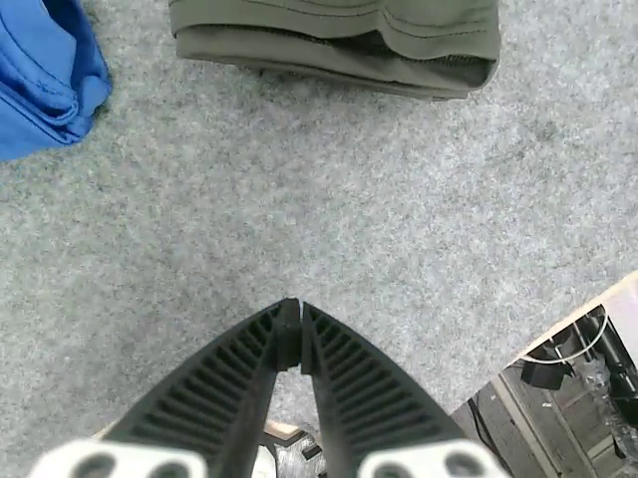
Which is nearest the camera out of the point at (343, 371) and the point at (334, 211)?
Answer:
The point at (343, 371)
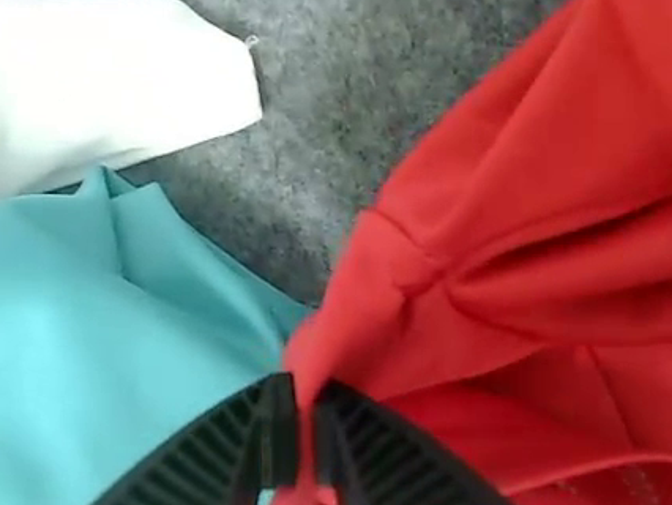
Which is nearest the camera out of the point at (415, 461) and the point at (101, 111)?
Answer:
The point at (415, 461)
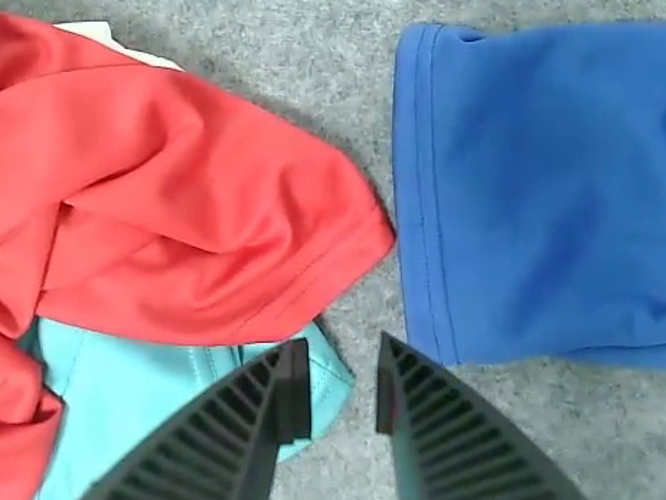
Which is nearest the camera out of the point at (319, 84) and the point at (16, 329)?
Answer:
The point at (16, 329)
